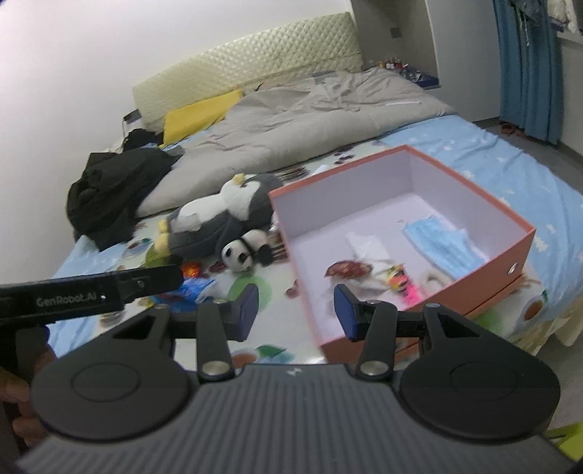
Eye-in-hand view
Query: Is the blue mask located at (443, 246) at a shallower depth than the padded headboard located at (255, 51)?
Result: Yep.
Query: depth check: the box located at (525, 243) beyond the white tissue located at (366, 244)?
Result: Nope.
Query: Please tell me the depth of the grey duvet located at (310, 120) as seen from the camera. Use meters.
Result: 0.843 m, roughly.
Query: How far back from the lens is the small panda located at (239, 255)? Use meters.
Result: Around 0.510 m.
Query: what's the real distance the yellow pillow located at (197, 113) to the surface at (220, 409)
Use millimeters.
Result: About 2009 mm, straight-line.
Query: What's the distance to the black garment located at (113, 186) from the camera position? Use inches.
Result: Depth: 31.2 in.
